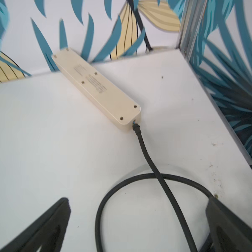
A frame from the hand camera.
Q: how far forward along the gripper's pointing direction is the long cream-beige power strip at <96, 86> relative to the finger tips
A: 21.4cm
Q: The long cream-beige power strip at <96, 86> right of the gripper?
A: no
